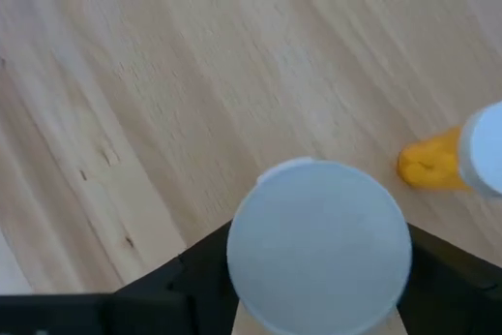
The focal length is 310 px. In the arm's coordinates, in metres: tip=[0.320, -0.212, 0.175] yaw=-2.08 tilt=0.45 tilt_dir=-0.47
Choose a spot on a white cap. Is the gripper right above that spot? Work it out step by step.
White cap: pixel (318, 251)
Spot straight below the gripper: (314, 228)
Offset right in the picture ≈ -0.001 m
Offset up in the picture ≈ -0.003 m
Picture right, in the arm's axes = (cos(yaw), sin(yaw)) = (cos(-2.08), sin(-2.08)) = (-0.487, -0.873)
Picture up, in the arm's axes = (-sin(yaw), cos(yaw)) = (0.873, -0.487)
Move = offset right · picture right + offset up · picture up = -0.001 · (-0.487, -0.873) + (-0.003) · (0.873, -0.487) = (-0.002, 0.002) m
Goal = tip + move = (0.320, -0.212) + (-0.002, 0.002) = (0.318, -0.210) m
Distance to move = √((-0.002)² + 0.002²) = 0.003 m
Lined up (within 0.02 m)? 0.003 < 0.02, so yes
